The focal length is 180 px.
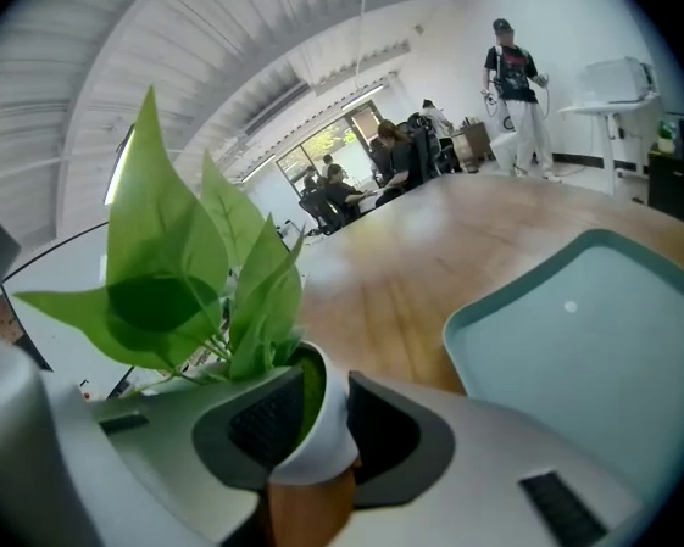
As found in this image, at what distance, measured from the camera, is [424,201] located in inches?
20.28

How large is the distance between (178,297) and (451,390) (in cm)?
19.8

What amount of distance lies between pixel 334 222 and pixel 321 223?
26.2 centimetres

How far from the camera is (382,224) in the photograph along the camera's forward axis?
1.809 ft

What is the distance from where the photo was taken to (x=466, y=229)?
0.949 ft

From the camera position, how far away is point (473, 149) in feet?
9.245

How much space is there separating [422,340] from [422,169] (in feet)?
6.187

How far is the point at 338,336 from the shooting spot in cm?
25.2

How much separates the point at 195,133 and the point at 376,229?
10.654ft

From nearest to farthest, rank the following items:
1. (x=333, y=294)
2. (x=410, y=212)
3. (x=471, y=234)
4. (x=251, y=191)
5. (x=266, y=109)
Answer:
(x=471, y=234), (x=333, y=294), (x=410, y=212), (x=266, y=109), (x=251, y=191)

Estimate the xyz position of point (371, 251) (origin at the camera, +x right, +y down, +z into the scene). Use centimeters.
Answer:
(6.9, -5.2, 43.1)

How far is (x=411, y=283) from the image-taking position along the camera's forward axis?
0.263 m

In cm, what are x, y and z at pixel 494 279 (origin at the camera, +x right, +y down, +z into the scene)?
(17.7, 0.6, 18.4)

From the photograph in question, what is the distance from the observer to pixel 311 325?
0.310 meters

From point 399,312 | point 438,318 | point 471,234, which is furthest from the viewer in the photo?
point 471,234

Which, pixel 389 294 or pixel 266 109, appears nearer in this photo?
pixel 389 294

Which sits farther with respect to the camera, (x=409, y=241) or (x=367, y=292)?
(x=409, y=241)

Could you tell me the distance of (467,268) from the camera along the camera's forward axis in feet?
0.726

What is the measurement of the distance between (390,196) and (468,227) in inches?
71.64

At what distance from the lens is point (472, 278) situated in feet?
0.672

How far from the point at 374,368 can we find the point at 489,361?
109 mm

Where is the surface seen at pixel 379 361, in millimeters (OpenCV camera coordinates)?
(42, 94, 186)
